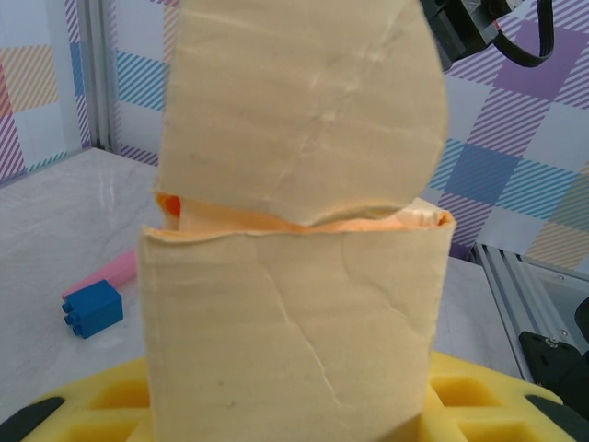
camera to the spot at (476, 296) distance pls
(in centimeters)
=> 51.0 cm
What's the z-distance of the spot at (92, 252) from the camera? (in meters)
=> 0.430 m
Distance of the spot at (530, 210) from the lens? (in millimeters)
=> 597 mm
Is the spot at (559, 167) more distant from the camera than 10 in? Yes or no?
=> yes
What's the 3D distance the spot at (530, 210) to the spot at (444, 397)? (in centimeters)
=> 65.0 cm
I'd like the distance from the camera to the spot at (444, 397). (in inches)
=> 2.7 in
